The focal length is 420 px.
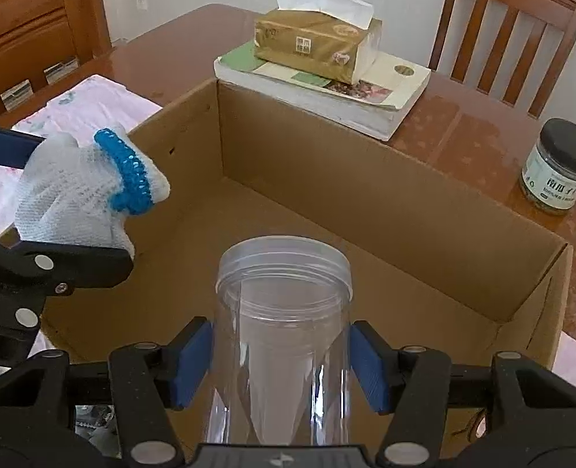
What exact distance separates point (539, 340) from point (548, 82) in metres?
1.01

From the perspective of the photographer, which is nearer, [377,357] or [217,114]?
[377,357]

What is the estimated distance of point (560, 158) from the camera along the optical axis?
34.7 centimetres

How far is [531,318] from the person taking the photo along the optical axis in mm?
238

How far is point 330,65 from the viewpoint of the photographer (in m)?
0.46

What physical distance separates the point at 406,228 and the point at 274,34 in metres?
0.30

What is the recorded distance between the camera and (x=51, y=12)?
0.53 metres

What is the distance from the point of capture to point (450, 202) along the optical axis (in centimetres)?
26.5

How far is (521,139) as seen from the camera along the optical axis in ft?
1.55

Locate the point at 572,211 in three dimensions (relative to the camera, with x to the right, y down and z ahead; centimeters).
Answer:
(31.3, -2.4, 39.8)

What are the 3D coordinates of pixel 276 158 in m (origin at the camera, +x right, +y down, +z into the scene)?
(-0.009, -0.060, 0.335)

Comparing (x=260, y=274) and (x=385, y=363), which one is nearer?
(x=385, y=363)

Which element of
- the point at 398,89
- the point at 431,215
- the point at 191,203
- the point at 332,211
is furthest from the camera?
the point at 398,89

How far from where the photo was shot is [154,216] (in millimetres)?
330

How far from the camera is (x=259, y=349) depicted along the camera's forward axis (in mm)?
123

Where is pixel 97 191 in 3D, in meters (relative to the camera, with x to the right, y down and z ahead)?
(-0.075, -0.017, 0.158)

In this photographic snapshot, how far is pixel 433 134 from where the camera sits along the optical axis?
0.46 m

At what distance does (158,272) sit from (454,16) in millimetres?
1084

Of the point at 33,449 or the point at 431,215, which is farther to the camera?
the point at 431,215

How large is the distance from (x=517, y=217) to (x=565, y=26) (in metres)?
0.94

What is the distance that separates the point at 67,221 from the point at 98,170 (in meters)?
0.03

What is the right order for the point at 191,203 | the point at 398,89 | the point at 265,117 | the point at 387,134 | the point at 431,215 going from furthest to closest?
the point at 398,89 > the point at 387,134 > the point at 191,203 > the point at 265,117 > the point at 431,215

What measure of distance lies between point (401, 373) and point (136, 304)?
0.839ft
